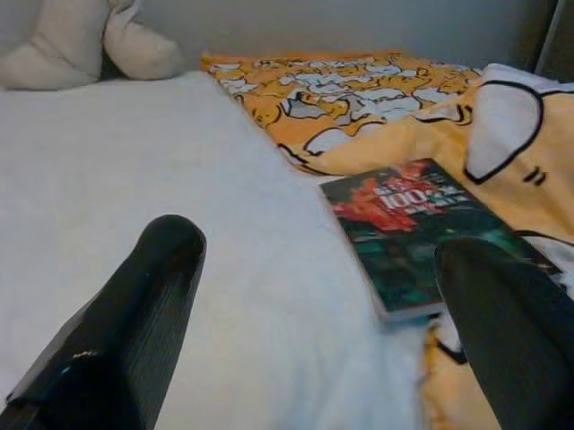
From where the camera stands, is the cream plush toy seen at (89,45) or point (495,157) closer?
Point (495,157).

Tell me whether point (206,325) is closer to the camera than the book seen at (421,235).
Yes.

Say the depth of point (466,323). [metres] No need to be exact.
~0.09m.

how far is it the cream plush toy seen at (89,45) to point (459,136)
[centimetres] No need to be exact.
~99cm.

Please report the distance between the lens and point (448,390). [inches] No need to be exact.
~9in.

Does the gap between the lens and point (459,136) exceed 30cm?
Yes.

